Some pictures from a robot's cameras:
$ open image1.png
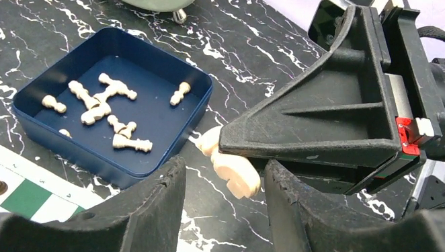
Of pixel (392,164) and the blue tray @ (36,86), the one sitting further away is the blue tray @ (36,86).
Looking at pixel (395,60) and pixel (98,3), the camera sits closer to pixel (395,60).
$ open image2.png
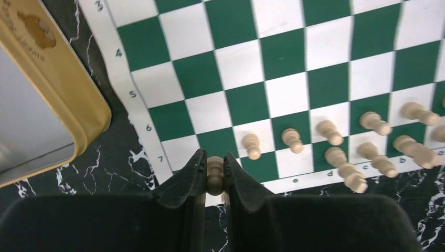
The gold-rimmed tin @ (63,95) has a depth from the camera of 17 cm.
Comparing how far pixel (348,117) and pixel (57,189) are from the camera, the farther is pixel (57,189).
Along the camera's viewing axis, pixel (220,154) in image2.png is 24 cm out.
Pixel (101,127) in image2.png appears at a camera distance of 20 cm.
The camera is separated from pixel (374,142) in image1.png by 12 cm.
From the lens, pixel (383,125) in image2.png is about 19 cm away.
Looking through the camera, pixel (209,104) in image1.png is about 46 cm away.
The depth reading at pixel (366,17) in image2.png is 18 cm.
